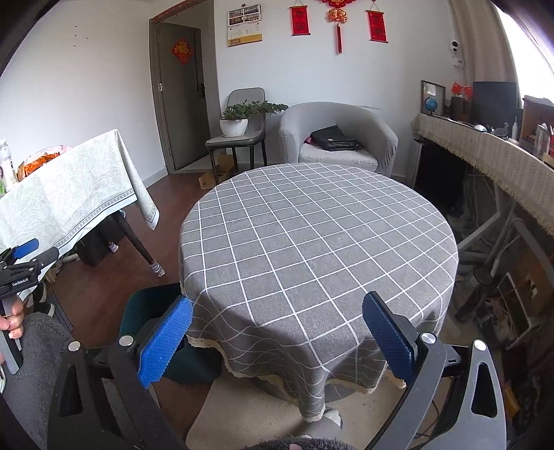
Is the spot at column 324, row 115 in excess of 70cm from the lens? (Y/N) Y
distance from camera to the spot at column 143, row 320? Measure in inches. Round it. I'd say 21in.
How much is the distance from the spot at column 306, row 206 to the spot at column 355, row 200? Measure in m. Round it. About 0.10m.
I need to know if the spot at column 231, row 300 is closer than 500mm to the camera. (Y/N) Y
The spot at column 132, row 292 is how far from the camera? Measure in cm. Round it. Roughly 86cm.
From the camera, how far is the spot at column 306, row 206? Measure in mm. I'd estimate 366mm.
